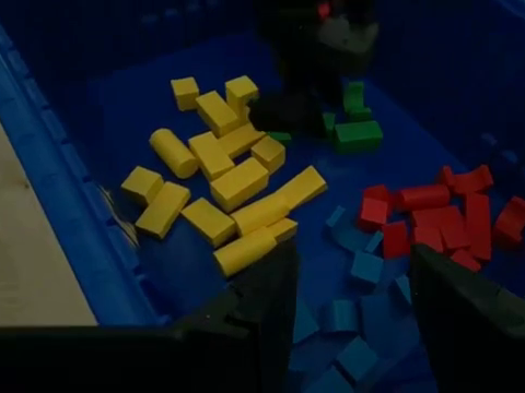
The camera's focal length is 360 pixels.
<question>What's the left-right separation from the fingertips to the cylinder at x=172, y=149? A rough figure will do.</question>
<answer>Left by 18 centimeters.</answer>
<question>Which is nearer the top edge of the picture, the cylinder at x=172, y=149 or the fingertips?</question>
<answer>The cylinder at x=172, y=149.</answer>
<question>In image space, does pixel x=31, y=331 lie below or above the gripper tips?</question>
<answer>Below.</answer>
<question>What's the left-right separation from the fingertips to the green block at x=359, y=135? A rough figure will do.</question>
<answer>Right by 4 centimeters.</answer>
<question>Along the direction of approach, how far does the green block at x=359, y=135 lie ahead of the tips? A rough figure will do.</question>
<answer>37 centimeters.</answer>
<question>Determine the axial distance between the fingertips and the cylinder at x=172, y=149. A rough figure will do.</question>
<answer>31 centimeters.</answer>
